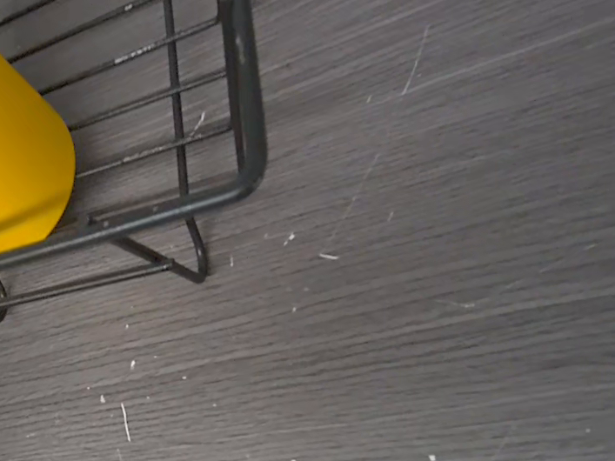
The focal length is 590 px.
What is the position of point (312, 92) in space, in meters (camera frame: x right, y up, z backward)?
(-0.002, 0.055, -0.283)

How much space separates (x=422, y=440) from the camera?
0.230 meters

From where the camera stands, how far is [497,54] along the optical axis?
27.3 centimetres

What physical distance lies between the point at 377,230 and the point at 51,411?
16.5cm

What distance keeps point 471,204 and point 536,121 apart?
0.035 m

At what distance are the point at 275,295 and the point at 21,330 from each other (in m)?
0.132

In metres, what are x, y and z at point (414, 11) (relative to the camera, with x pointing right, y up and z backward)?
(0.037, 0.082, -0.286)

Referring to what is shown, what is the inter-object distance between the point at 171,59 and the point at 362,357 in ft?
0.514

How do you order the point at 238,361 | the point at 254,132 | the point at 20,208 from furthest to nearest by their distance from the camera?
the point at 238,361 → the point at 20,208 → the point at 254,132

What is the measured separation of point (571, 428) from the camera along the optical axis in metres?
0.225

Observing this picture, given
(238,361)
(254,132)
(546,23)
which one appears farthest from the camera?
(546,23)

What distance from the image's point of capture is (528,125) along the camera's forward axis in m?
0.262

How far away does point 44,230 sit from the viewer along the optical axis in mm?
247

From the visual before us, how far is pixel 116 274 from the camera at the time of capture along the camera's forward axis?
0.264m

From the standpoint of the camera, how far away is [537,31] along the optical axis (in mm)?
273

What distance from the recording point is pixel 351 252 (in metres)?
0.257

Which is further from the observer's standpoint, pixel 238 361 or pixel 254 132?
pixel 238 361

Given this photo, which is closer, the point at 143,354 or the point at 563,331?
the point at 563,331

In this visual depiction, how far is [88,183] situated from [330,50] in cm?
12.6

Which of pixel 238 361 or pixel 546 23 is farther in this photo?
pixel 546 23

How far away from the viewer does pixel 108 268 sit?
275 mm

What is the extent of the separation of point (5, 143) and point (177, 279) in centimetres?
9.7

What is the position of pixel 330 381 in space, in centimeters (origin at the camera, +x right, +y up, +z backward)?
(0.7, -5.6, -24.1)
